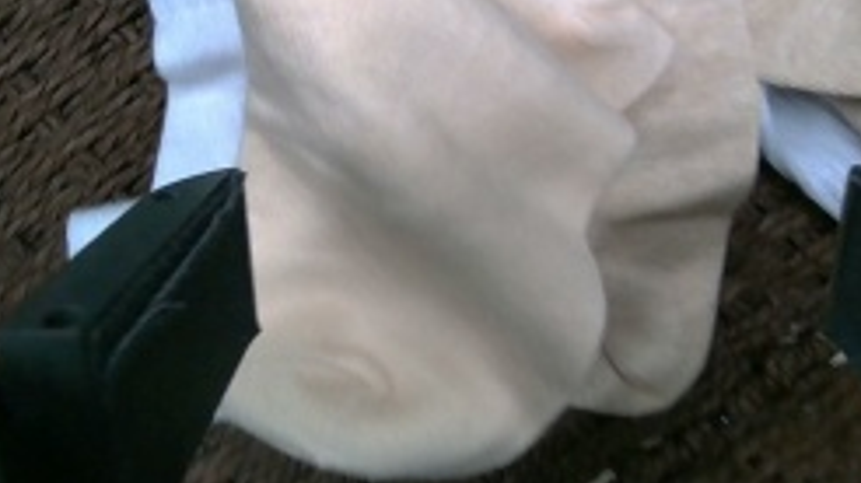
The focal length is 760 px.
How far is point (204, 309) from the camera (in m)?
0.08
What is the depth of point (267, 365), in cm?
15.6
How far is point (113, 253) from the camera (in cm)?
7.4
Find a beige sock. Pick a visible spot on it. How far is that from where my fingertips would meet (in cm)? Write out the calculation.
Where the fingertips would meet: pixel (534, 211), depth ≈ 11.4 cm
Beige sock: pixel (446, 78), depth ≈ 12.8 cm
Forward = object depth − fingertip depth = 12.8 − 11.4 = 1.4 cm
Right of the fingertips ≈ -1.4 cm
Down from the fingertips ≈ -2.1 cm
Distance = √(forward² + right² + down²) = √(1.4² + (-1.4)² + (-2.1)²) = 2.9 cm
